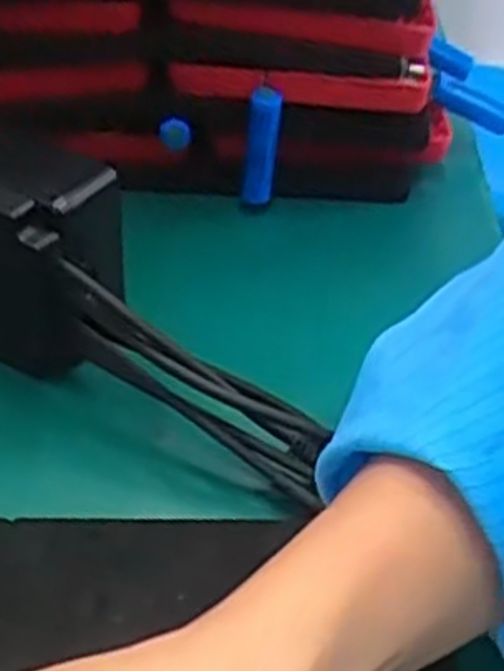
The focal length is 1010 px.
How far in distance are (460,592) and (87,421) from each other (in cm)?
18.9

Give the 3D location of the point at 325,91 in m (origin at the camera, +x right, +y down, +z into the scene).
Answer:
(0.033, -0.109, 0.474)

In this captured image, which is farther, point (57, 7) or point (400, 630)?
point (57, 7)

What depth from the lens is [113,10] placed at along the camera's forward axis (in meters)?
0.457

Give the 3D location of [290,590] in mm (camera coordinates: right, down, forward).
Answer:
(9, 56, 215)

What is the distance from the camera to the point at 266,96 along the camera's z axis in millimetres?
464

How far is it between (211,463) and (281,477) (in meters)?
0.034

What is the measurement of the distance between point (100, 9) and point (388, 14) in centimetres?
12.6

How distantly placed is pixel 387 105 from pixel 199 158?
3.68 inches

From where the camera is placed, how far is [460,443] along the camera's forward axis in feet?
0.843

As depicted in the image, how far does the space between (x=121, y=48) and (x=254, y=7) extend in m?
0.061

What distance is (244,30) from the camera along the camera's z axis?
1.514ft

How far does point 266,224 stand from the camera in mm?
487

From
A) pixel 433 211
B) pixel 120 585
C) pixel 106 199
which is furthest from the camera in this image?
pixel 433 211

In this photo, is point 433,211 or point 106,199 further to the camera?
point 433,211

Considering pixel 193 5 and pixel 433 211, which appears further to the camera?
pixel 433 211

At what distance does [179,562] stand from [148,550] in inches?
0.44

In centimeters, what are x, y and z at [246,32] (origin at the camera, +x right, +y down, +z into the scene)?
(-0.3, -13.1, 46.2)

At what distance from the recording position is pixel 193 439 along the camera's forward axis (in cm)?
38.0

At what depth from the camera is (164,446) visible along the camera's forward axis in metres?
0.384

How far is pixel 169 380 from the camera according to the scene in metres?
0.362

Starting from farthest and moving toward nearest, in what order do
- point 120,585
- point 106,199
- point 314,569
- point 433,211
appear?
point 433,211
point 106,199
point 120,585
point 314,569

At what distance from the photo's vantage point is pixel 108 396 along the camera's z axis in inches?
15.68
